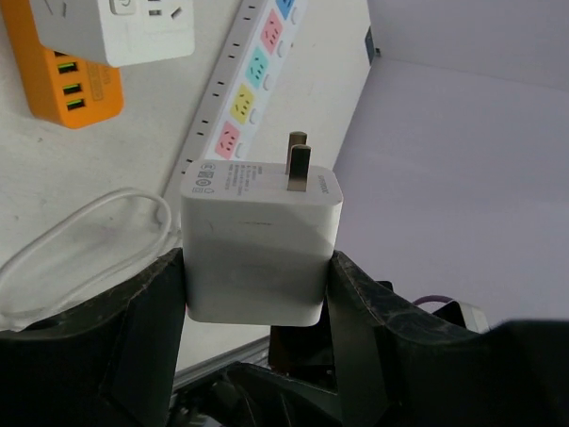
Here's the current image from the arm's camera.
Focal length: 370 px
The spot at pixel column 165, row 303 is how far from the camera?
about 110 millimetres

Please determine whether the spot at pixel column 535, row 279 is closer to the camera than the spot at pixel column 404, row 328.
nope

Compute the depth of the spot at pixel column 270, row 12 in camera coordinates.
about 381 millimetres

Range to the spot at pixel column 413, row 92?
about 884 millimetres

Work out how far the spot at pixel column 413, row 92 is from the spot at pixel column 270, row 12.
about 601 millimetres

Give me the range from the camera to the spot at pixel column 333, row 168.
about 915 millimetres

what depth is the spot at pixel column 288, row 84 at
about 534 millimetres

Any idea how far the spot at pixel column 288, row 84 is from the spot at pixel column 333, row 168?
about 404 millimetres

